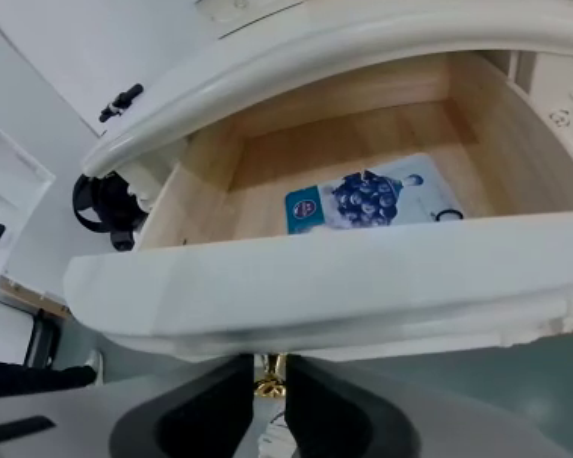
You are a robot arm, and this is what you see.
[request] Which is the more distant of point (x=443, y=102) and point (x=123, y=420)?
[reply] point (x=443, y=102)
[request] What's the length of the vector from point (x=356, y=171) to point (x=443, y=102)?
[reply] 0.166 m
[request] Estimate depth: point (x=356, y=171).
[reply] 0.226 m
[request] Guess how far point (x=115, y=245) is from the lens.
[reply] 0.570 m
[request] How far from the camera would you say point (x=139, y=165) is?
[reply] 0.266 m
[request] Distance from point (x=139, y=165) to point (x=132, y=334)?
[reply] 0.248 m
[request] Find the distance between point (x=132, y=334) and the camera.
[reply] 0.095 m
